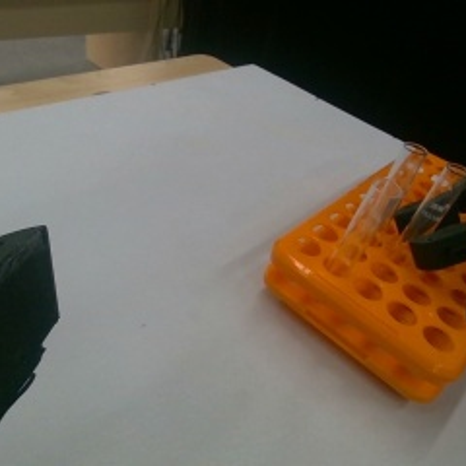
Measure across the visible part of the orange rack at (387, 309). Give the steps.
True span ~ 13.1 cm
Edge pixels: (314, 213), (463, 372)
Span in the image = sqrt((463 - 314)**2 + (372 - 213)**2) = 218 px
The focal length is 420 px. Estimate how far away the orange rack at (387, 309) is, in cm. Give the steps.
Depth = focal length * true span / span in the image = 420 * 13.1 / 218 = 25.2 cm
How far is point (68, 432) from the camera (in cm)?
20.7
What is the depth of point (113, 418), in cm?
21.6
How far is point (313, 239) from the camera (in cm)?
27.7
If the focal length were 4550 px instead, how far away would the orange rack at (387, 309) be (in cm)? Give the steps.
Depth = focal length * true span / span in the image = 4550 * 13.1 / 218 = 273.4 cm
